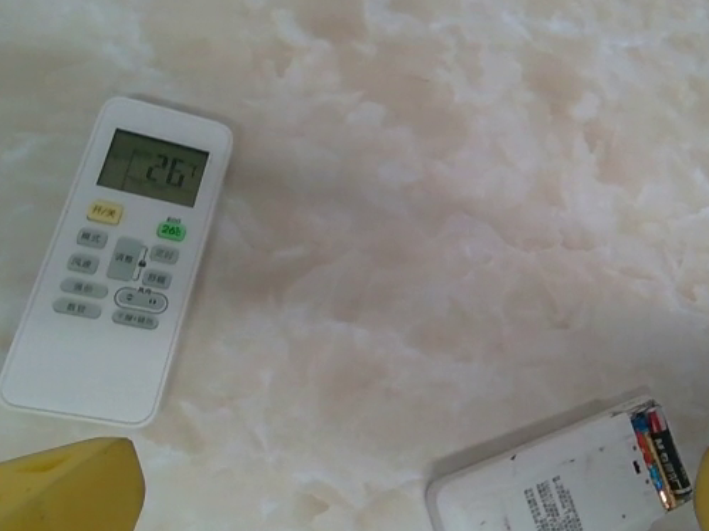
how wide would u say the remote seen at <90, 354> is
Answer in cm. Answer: For the remote seen at <90, 354>, the width is 5.4 cm.
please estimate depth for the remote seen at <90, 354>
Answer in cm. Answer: The estimated depth of the remote seen at <90, 354> from the camera is 20.4 cm.
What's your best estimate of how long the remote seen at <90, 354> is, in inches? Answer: From one end to the other, the remote seen at <90, 354> is roughly 5.1 in.
